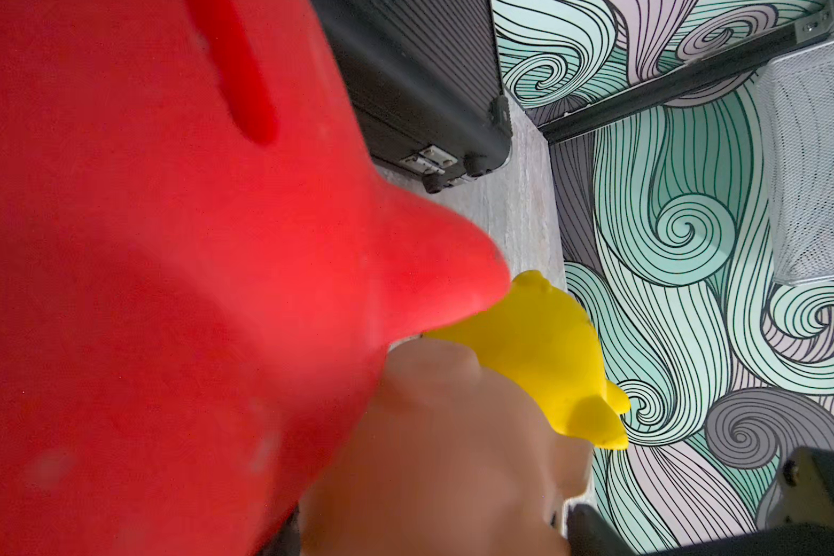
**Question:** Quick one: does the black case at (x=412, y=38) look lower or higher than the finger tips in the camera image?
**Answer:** higher

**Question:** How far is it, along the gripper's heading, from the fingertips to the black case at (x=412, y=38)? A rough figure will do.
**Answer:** approximately 13 cm

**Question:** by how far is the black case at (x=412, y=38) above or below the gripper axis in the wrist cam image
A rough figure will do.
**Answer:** up 12 cm

